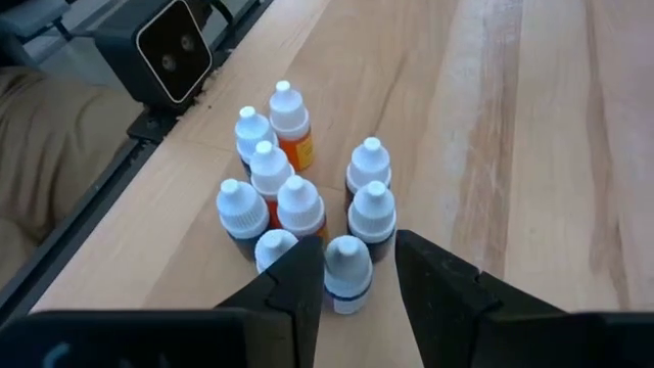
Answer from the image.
If a sheet slid horizontally across the camera's lens and covered the white cap seen at 243,215 before the small white-capped bottle seen at 371,213, which side did it come in from, right or left?
A. left B. right
Answer: A
On which side of the white cap seen at 243,215, left or right as the camera sees it, should a brace go so it doesn't tip when the gripper pushes it sideways?
A. left B. right
Answer: A
